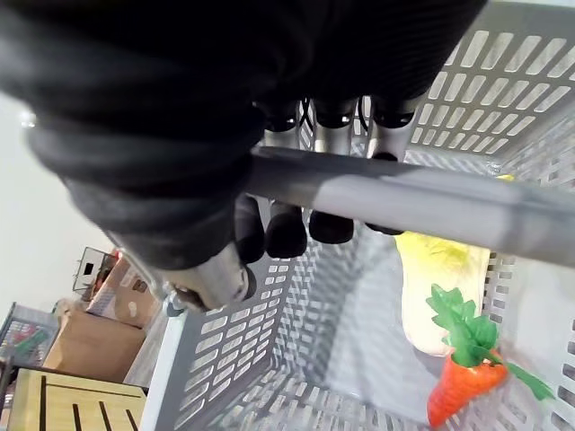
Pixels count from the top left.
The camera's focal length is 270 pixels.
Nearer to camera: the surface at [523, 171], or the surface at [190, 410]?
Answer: The surface at [190, 410] sits closer.
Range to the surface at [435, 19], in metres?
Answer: Estimated at 0.056 m.
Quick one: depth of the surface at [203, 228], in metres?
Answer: It's 0.063 m away.
